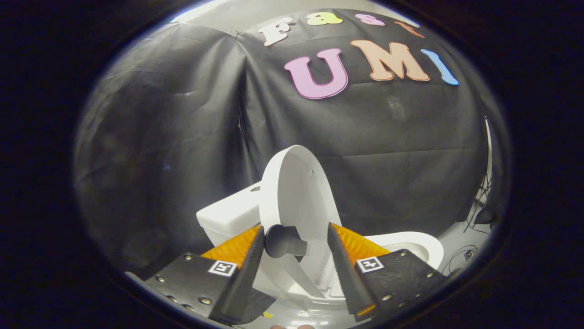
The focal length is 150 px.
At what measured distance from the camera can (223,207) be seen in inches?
9.94

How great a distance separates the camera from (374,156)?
611 mm

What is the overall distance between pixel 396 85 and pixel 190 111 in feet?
2.997

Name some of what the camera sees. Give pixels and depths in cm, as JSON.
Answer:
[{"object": "square black-white fiducial tag", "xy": [222, 268], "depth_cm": 6.1}]

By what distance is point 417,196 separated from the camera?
55.1 centimetres

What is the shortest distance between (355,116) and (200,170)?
69.5cm

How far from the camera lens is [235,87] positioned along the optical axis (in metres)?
0.556

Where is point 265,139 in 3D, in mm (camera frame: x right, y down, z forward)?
(-141, -162, 660)

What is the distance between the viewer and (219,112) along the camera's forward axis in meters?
0.516

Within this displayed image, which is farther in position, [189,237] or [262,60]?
[262,60]

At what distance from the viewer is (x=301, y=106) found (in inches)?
26.81

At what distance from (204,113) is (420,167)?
38.64 inches

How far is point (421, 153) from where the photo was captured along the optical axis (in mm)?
508

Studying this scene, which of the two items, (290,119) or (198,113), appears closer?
(198,113)

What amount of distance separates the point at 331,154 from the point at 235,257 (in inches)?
25.99

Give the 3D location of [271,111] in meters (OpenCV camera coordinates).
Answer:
(-0.125, -0.344, 0.705)

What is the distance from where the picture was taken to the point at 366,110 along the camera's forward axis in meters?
0.576

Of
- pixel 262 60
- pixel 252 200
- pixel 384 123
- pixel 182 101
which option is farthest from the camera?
pixel 262 60
